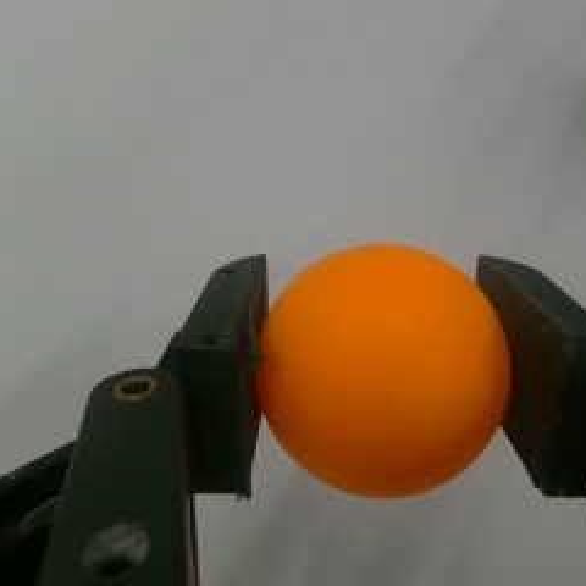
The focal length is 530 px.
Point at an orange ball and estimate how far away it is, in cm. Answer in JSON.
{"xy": [384, 382], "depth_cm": 8.0}
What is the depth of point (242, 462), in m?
0.080
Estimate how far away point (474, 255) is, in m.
0.186
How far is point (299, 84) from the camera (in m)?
0.213
